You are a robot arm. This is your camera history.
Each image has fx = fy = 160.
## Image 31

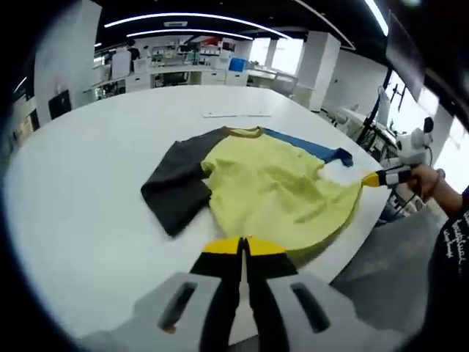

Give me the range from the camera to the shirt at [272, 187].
295 mm
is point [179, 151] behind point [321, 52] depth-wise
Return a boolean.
false
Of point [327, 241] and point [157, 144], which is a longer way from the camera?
point [157, 144]
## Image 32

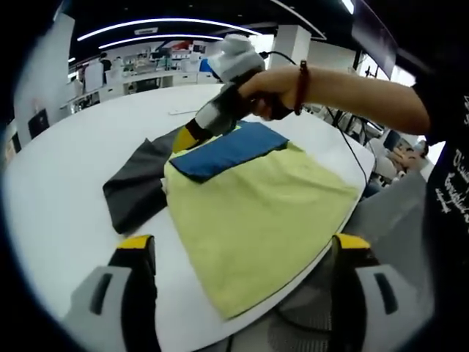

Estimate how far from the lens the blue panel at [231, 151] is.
349 mm
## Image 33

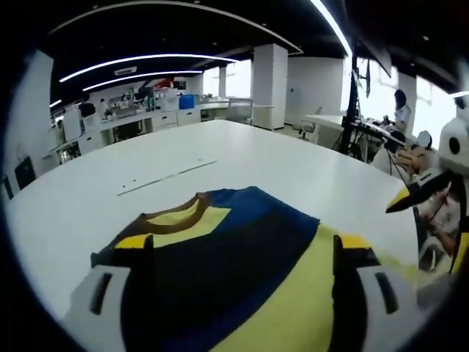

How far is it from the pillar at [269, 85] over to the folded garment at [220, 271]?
4096 mm
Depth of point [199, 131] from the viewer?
756 mm
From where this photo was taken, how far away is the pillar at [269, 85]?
3413 mm
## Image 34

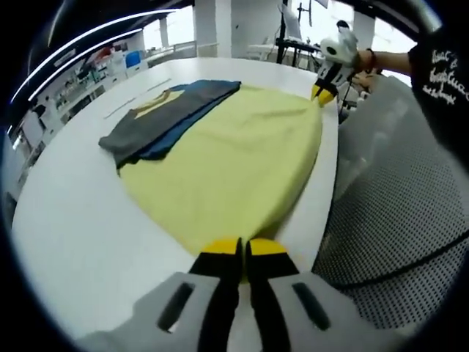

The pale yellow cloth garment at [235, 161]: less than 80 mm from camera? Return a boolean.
false
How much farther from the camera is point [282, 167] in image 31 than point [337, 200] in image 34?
180 mm
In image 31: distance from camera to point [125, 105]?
556 mm
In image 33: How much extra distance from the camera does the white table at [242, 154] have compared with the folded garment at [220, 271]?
332 mm
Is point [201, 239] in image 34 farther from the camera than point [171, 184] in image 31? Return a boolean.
false
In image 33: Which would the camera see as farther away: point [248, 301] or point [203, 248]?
point [203, 248]
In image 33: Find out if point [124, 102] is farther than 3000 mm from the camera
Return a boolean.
true
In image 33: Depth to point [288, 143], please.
610 mm
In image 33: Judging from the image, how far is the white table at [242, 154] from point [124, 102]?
5850 mm
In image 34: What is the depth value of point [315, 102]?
288 mm
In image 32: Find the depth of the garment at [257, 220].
222 mm
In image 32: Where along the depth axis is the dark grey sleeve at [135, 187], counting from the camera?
220 mm
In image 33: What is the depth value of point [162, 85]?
5047 mm
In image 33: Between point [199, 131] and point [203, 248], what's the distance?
674 mm
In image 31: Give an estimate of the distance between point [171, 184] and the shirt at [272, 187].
191 mm
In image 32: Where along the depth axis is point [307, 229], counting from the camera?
218 mm
